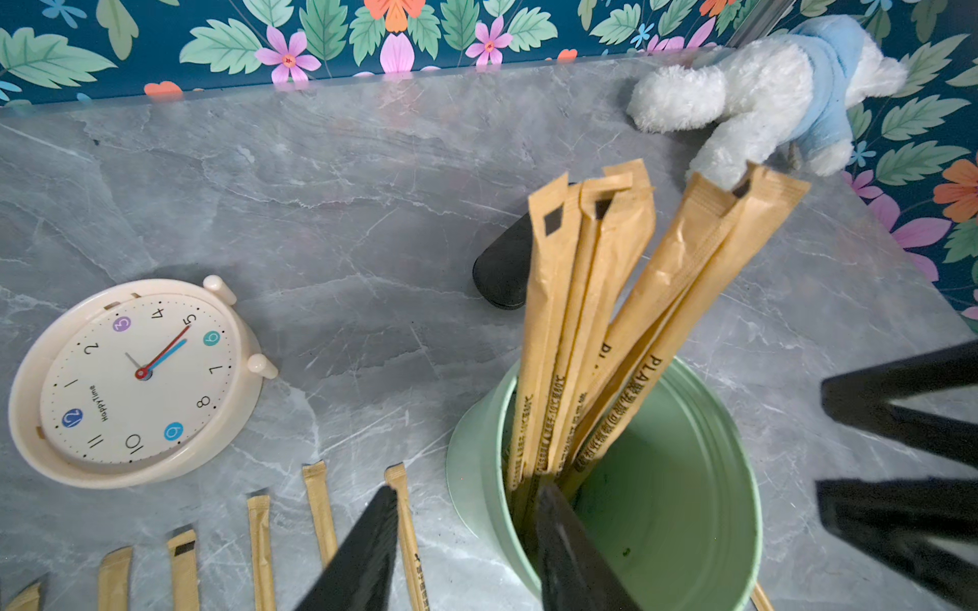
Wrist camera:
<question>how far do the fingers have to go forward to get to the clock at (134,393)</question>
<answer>0.110 metres</answer>
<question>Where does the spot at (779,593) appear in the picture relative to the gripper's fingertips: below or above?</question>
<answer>below</answer>
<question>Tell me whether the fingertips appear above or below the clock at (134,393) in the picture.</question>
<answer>below</answer>
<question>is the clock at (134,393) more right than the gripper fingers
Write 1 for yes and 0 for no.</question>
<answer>0</answer>
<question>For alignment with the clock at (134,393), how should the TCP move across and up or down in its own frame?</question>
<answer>left: 0.217 metres and down: 0.057 metres</answer>
